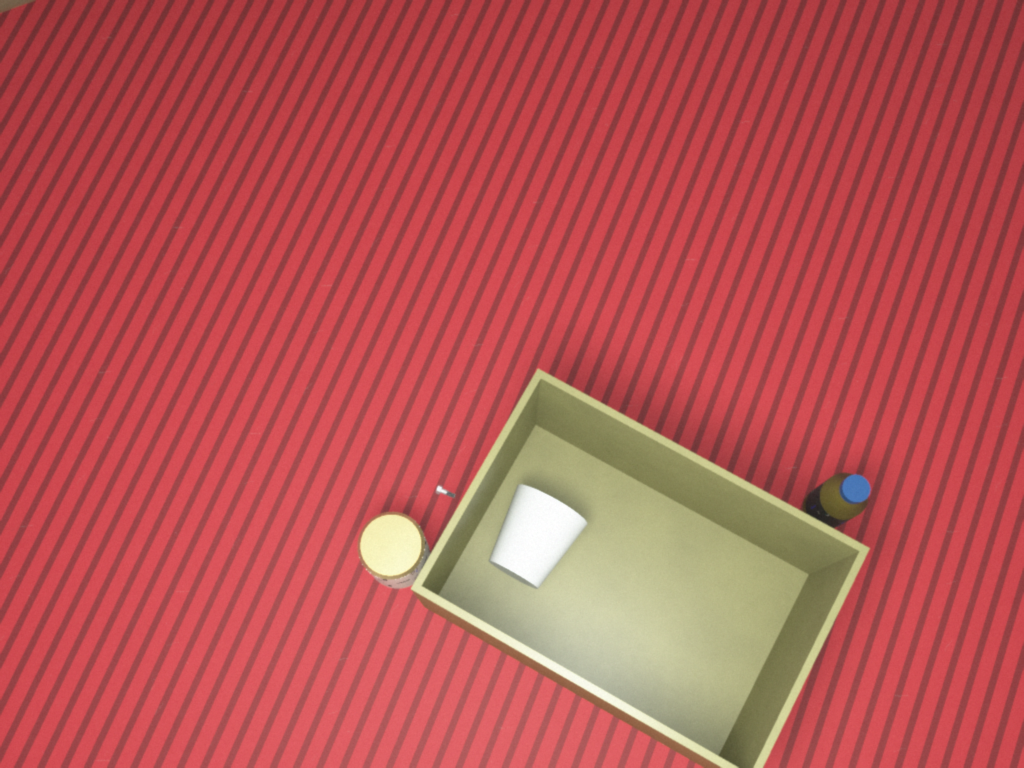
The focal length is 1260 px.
As the crow flies, the cup near x=534, y=536 to the can near x=393, y=549 is 0.16 metres.
As the crow flies, the spot at pixel x=750, y=604 to the bottle near x=838, y=499 is 0.17 metres.
As the crow flies, the spot at pixel x=854, y=575 to the spot at pixel x=745, y=186 is 0.56 metres.
